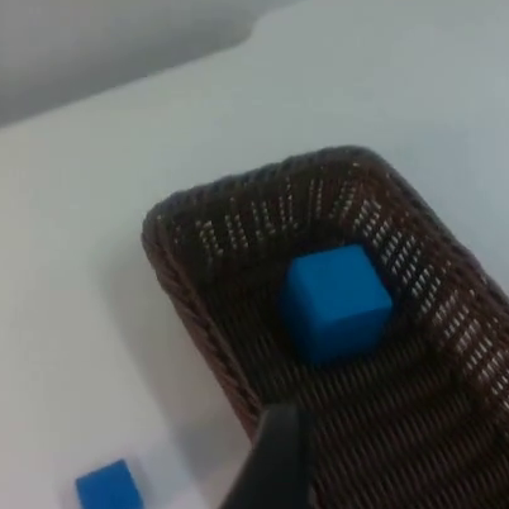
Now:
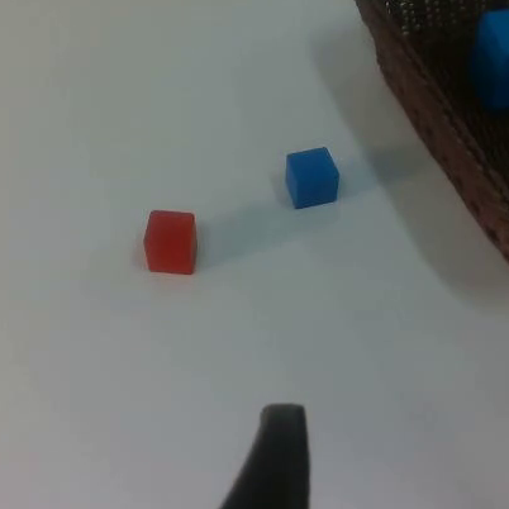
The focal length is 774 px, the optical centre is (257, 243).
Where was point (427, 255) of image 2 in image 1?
out of view
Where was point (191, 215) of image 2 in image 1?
out of view
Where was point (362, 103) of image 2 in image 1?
[165, 354]
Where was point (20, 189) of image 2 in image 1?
out of view
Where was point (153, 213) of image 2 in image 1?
out of view
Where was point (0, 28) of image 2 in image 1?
out of view
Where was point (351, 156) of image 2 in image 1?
[156, 441]
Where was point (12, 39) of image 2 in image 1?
out of view
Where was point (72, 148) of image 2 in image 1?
out of view
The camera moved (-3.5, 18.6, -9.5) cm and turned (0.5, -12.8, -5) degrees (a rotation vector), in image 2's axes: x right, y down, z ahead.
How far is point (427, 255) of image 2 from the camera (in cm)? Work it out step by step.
Match in image 1: out of view, so can't triangulate
Depth by eye ≈ 50.7 cm
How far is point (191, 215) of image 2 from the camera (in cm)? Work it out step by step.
Match in image 1: out of view, so can't triangulate
Depth by eye ≈ 48.9 cm
